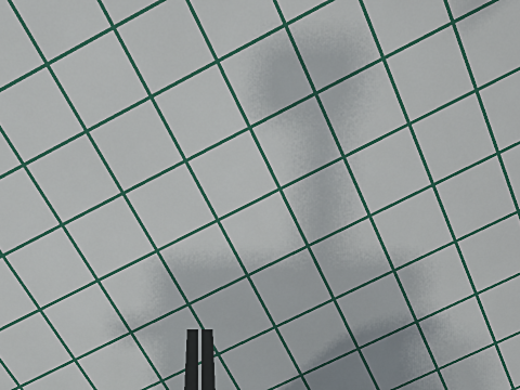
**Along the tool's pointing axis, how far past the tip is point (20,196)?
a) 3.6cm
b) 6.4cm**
b

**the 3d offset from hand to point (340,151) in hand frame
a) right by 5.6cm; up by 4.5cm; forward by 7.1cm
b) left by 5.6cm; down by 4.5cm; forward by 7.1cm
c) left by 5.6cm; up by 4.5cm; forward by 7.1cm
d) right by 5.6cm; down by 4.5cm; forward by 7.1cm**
a

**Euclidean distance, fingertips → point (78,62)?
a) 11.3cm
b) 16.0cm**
a

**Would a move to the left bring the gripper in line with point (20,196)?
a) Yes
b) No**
a

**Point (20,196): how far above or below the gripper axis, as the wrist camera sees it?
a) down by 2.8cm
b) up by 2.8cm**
b

